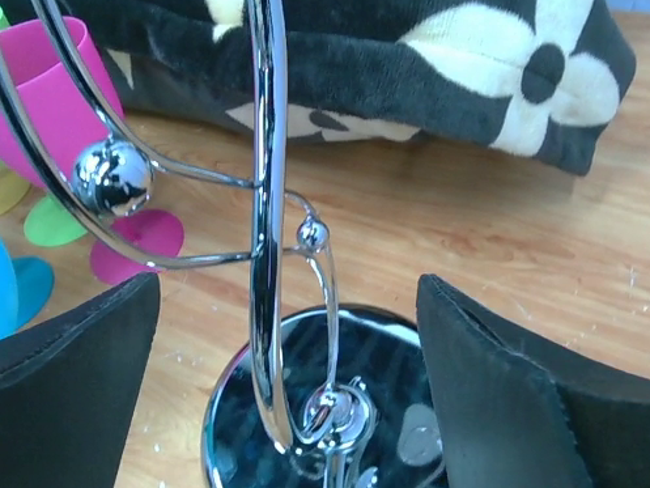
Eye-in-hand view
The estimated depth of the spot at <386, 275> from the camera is 13.4 inches.
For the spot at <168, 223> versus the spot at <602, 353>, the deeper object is the spot at <168, 223>.
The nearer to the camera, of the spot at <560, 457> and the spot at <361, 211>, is the spot at <560, 457>.
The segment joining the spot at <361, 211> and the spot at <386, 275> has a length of 2.4 inches.
